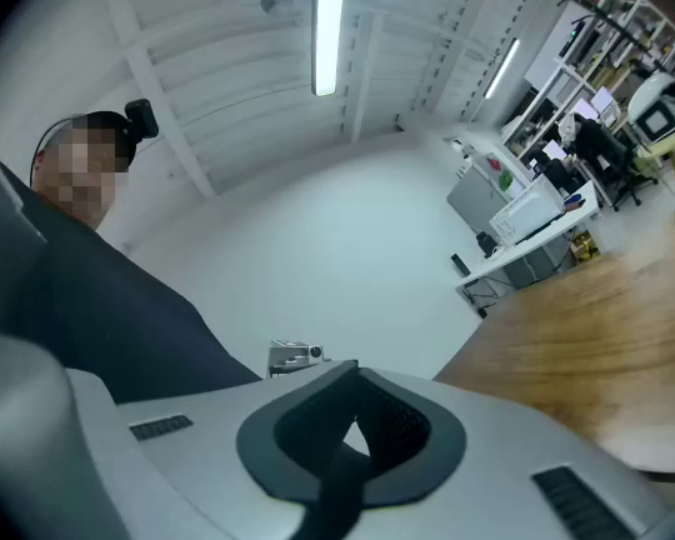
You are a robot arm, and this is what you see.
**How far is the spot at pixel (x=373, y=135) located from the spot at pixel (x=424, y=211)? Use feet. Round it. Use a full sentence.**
Taking depth into account, the spot at pixel (x=373, y=135) and the spot at pixel (x=424, y=211) are 4 feet apart.

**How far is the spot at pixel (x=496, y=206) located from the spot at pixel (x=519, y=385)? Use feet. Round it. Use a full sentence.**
Taking depth into account, the spot at pixel (x=496, y=206) and the spot at pixel (x=519, y=385) are 6 feet apart.

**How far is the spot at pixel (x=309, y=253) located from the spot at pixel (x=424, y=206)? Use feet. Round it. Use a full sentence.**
Taking depth into account, the spot at pixel (x=309, y=253) and the spot at pixel (x=424, y=206) are 4 feet apart.

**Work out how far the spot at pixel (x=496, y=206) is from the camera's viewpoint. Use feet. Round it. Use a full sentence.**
Relative to the camera, the spot at pixel (x=496, y=206) sits at a depth of 4 feet.

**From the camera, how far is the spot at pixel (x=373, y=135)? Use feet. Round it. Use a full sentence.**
In camera coordinates, the spot at pixel (x=373, y=135) has a depth of 7 feet.

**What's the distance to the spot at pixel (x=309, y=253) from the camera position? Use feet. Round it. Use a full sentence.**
The spot at pixel (x=309, y=253) lies at roughly 5 feet from the camera.

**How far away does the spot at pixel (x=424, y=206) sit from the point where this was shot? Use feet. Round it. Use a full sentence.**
The camera sees the spot at pixel (x=424, y=206) at a depth of 6 feet.

